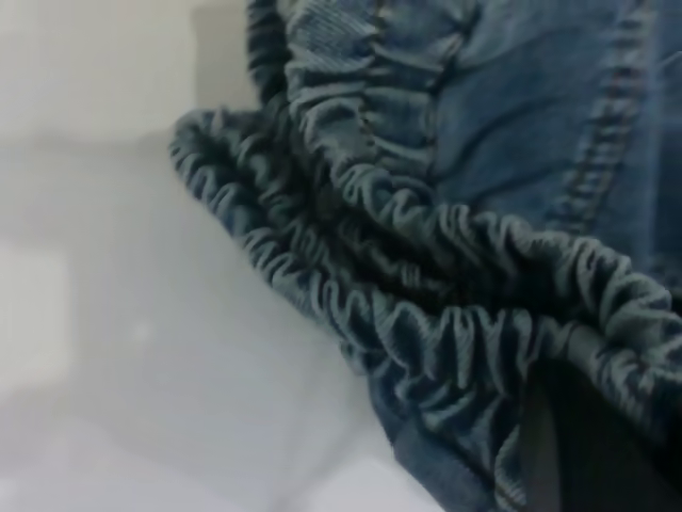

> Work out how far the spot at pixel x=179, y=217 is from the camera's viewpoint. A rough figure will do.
20 cm
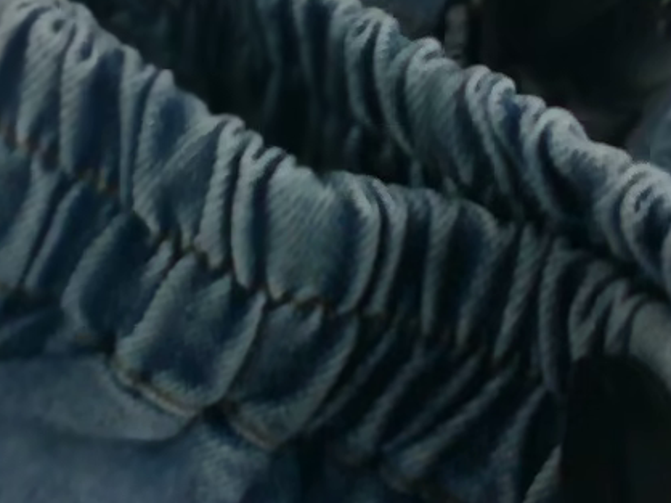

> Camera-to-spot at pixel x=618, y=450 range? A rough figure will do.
10 cm
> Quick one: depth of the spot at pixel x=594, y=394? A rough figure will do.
11 cm
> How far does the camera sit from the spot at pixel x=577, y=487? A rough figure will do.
9 cm
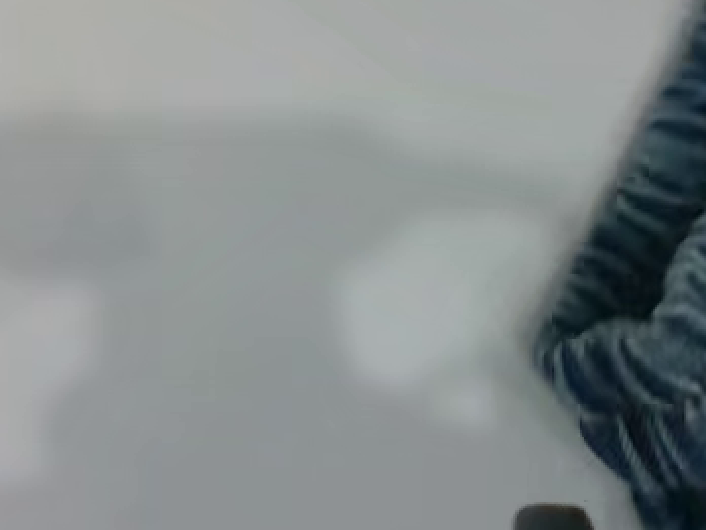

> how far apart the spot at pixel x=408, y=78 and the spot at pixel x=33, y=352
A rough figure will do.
9 cm
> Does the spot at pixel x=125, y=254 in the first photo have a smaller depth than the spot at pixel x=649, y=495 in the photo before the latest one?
no
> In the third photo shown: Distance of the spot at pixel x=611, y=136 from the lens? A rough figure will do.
26 cm
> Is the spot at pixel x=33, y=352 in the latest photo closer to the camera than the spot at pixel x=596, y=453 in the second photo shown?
no
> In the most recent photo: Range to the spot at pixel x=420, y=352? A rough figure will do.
25 cm
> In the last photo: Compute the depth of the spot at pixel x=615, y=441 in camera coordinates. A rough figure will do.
24 cm
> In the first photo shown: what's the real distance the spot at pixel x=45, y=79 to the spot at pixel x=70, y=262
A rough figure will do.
5 cm
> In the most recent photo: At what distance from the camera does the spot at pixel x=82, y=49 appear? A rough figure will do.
25 cm
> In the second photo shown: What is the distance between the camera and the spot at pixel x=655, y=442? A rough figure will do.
10 cm
